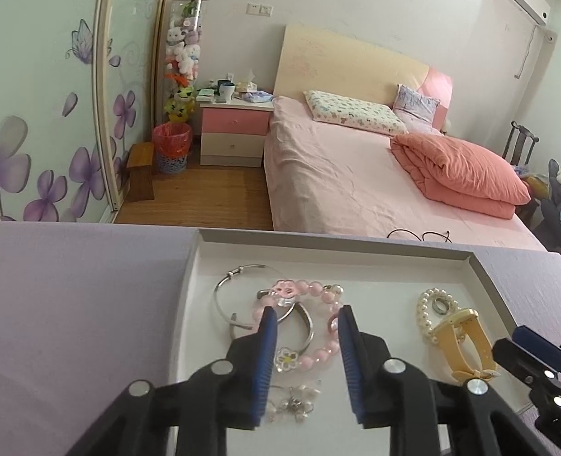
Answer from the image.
- line length the pink bed at pixel column 354, row 169 to the white tray at pixel column 201, row 278 (inches): 42
- lens-to-white tray at pixel column 201, row 278 distance (inches): 9
- depth of the nightstand at pixel column 234, row 132 (inches): 68
- camera-nearest of the red bin at pixel column 171, row 146 and the pink bed at pixel column 354, row 169: pink bed
- sensor-to-yellow watch at pixel column 467, row 340 distance (inches): 9
